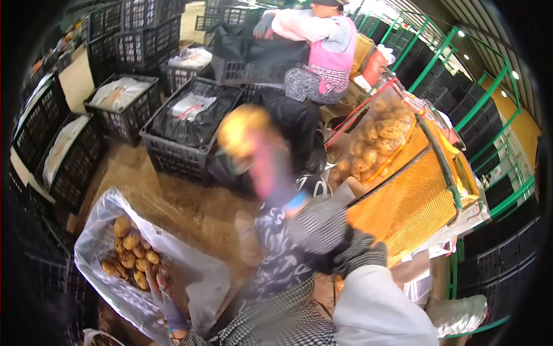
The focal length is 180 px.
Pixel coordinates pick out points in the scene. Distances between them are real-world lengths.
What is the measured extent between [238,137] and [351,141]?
22.54 inches

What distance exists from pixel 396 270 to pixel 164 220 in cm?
125.6

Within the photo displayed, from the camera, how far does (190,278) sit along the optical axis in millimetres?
601

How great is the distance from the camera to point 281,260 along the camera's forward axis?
0.379 meters

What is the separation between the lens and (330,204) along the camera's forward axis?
300 mm

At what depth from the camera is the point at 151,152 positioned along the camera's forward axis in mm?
679

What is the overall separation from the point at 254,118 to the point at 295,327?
0.459m

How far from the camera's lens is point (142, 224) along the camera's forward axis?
16.51 inches

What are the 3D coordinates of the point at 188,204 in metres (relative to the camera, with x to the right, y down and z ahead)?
(-0.432, 0.130, 0.757)

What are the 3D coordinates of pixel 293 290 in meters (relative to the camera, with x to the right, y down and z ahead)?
(0.035, 0.286, 0.379)

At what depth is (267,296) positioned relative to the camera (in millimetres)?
366

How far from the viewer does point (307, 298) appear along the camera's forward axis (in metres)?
0.389

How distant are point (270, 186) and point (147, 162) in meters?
0.897

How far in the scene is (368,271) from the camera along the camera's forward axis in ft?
0.755

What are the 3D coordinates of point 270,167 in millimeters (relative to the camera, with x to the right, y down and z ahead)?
(-14, -15, 284)

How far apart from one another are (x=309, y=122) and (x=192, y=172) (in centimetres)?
64.5

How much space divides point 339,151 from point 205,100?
0.694 metres

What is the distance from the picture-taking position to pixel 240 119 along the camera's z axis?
25.9 centimetres
